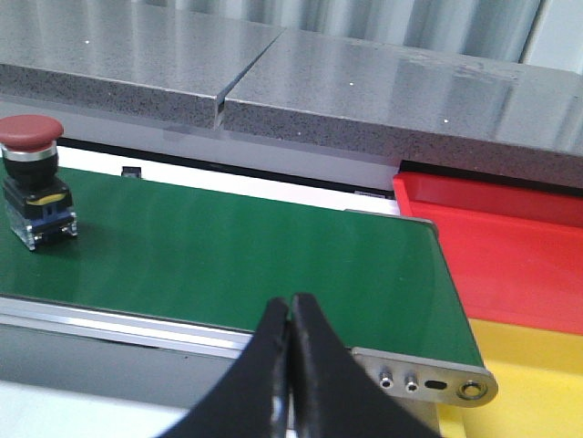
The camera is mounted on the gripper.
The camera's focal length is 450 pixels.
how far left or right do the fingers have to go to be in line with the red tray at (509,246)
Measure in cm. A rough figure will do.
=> right: 23 cm
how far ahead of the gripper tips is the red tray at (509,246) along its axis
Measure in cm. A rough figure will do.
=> 35 cm
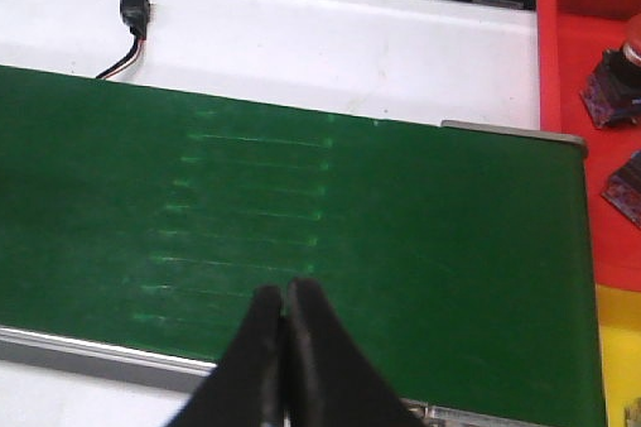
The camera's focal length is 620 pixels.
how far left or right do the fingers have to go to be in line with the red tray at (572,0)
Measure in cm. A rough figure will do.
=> right: 21 cm
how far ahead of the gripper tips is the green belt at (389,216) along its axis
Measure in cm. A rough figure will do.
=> 19 cm
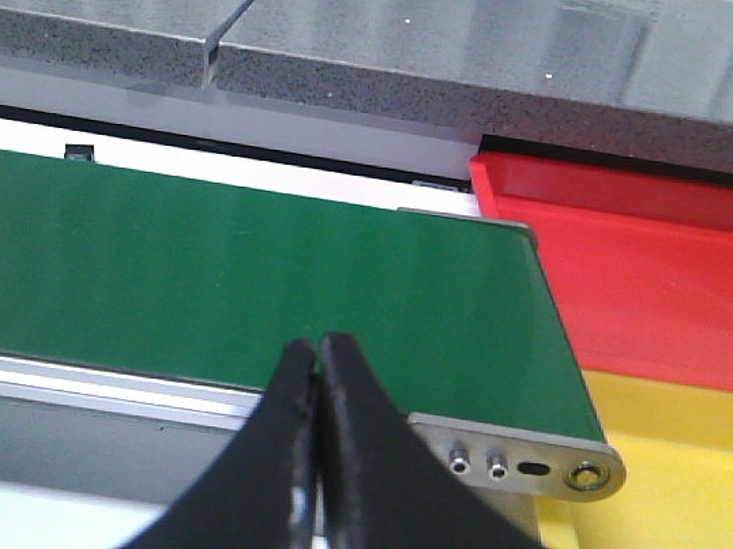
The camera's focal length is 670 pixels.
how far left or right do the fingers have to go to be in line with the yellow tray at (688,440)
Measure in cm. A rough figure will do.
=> right: 18 cm
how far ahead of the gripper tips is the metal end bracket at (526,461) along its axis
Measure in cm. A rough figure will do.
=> 10 cm
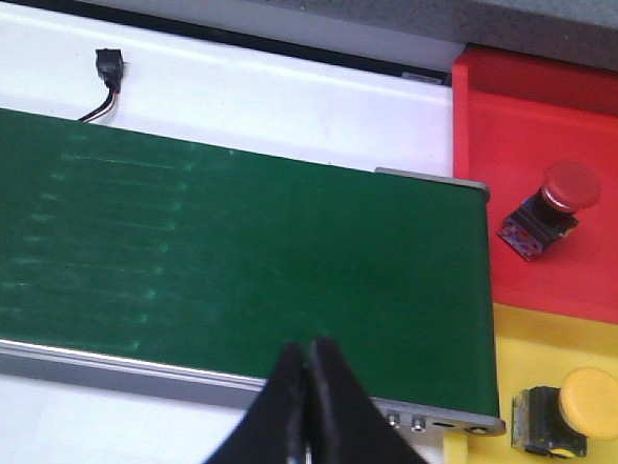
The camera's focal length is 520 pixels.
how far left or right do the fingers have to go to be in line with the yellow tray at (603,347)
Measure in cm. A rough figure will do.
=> right: 20 cm
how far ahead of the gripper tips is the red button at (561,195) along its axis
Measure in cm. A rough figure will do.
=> 24 cm
